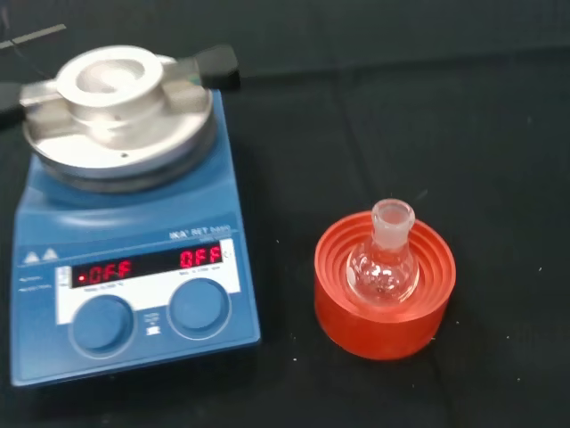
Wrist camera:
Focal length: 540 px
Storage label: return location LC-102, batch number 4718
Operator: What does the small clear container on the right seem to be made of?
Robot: It seems to be made of clear glass.
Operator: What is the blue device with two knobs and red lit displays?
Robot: A hot plate stirrer
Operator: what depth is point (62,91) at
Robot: Around 394 mm
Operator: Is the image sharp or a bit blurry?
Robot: A bit blurry
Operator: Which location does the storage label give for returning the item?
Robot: LC-102
